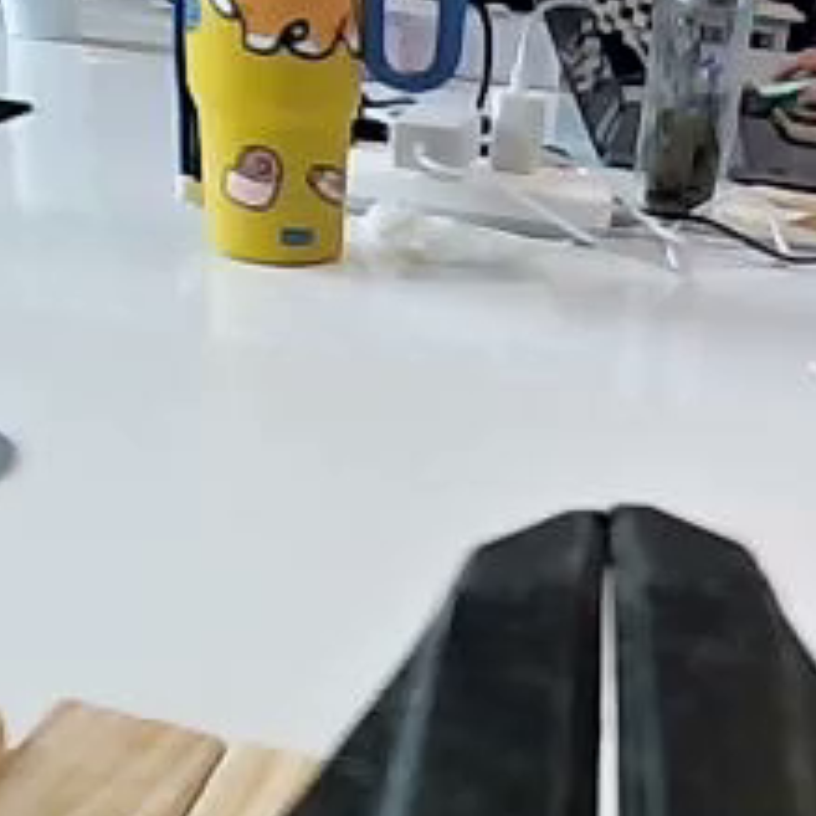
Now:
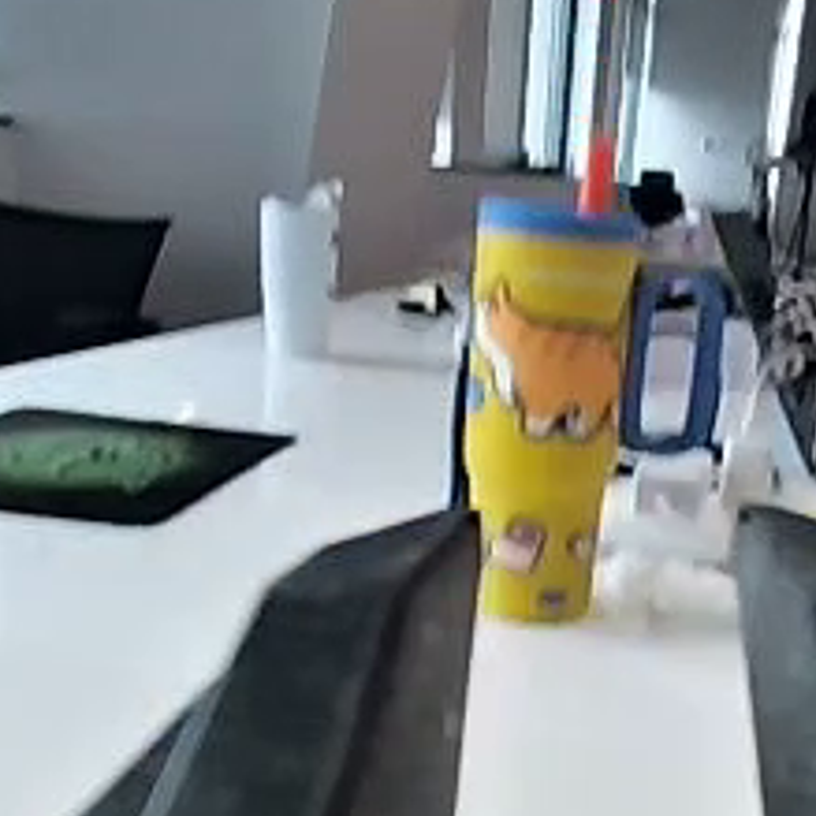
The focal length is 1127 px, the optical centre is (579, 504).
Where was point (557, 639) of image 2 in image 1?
[305, 280]
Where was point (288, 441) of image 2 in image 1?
[22, 108]
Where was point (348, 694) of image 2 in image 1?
on the gripper
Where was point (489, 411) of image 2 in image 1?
[207, 26]
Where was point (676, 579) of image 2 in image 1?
[439, 227]
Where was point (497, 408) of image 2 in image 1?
[214, 21]
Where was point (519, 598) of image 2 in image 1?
[259, 236]
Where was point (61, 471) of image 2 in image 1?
out of view
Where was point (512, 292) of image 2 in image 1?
out of view
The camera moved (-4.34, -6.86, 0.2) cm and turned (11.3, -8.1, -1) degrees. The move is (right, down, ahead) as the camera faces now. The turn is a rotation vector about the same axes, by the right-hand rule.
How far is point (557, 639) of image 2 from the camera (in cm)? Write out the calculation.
Match in image 1: (305, 280)
Lens distortion: small
Without the rotation = (305, 280) rotated by (-11.3, 8.1, 1) degrees = (475, 505)
Parallax in y = 505 - 639 = -134 px
Pixels from centre = 505 - 504 = 1 px
Depth = (focal length × move down - pixels from centre × move ahead) / parallax = (1127 × (-6.86) - 1 × 0.2) / (-134) = (-7731.22 - 0.2) / (-134) = -7731.42 / (-134) = 57.7 cm
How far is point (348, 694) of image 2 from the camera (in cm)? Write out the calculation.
Match in image 1: it moves with the camera, so can't triangulate
Depth by eye ≈ 6.6 cm
